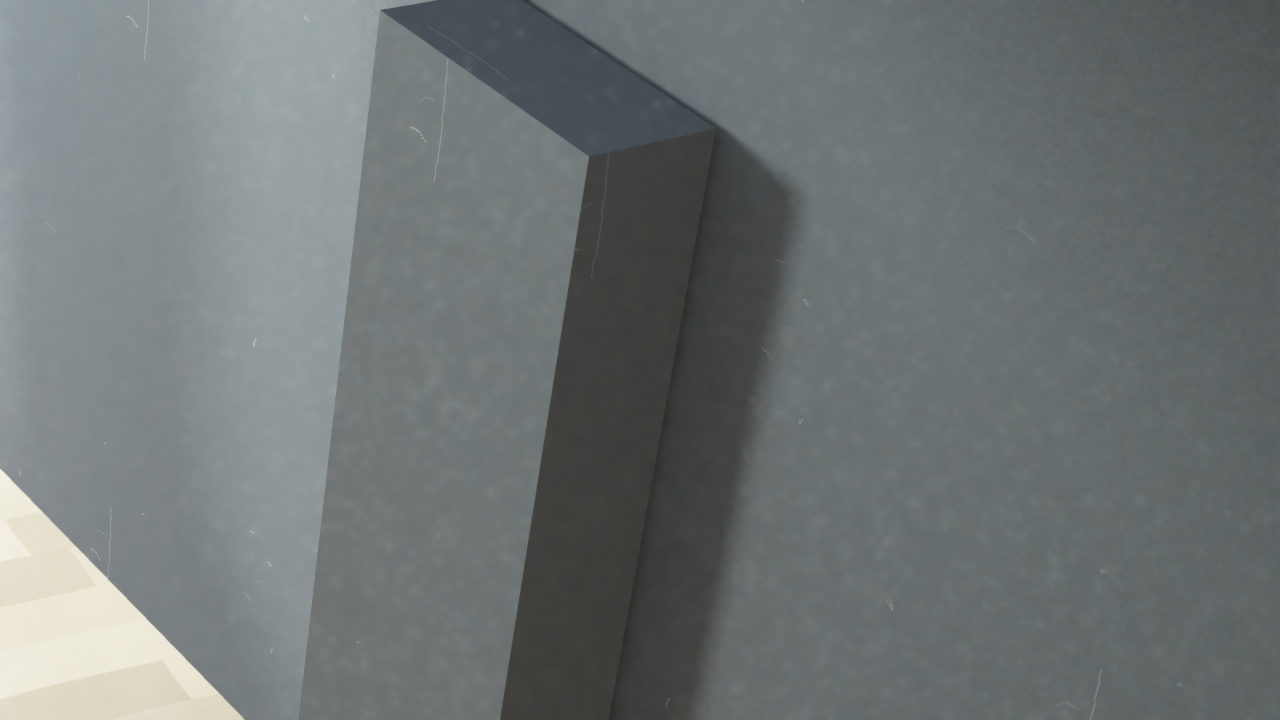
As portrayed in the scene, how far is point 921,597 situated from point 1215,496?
0.06m

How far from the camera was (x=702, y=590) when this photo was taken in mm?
476

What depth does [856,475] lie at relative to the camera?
17.30 inches

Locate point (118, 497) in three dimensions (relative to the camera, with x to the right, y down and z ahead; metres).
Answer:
(-0.114, 0.030, 0.631)

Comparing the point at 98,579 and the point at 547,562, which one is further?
the point at 98,579

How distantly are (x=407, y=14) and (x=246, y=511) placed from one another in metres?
0.16

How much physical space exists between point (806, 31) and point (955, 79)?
0.03 metres

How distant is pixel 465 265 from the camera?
462 millimetres

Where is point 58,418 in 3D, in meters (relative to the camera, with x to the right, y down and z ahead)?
(-0.130, 0.013, 0.646)

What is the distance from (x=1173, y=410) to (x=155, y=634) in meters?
0.45

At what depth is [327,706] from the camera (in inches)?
20.72

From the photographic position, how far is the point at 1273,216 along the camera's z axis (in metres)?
0.37

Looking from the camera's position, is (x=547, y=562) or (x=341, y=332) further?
(x=341, y=332)

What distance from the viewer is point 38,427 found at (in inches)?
25.77

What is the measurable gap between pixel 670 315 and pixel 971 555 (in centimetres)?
6.7

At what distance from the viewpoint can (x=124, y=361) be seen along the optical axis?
0.62 m

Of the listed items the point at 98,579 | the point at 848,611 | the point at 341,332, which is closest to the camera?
the point at 848,611

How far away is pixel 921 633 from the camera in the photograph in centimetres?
43.6

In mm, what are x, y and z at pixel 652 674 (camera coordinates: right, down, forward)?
(2, 53, 492)

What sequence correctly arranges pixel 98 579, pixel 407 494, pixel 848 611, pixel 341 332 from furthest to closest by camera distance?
pixel 98 579, pixel 341 332, pixel 407 494, pixel 848 611

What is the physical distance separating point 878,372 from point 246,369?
0.606 ft

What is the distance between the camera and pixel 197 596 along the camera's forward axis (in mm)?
613
